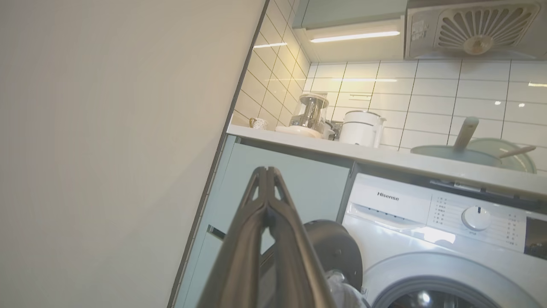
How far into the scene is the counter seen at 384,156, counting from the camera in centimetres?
About 56.1 centimeters
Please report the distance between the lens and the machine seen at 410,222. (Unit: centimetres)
About 52.8 centimeters
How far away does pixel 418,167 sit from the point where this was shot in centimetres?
About 51.9 centimeters
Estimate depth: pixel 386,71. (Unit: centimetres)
About 109.1 centimeters
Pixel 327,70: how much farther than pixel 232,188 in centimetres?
About 42.4 centimeters
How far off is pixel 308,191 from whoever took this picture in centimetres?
About 67.6 centimeters
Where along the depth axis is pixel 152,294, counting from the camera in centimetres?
About 87.3 centimeters
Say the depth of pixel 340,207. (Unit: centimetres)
About 61.4 centimeters
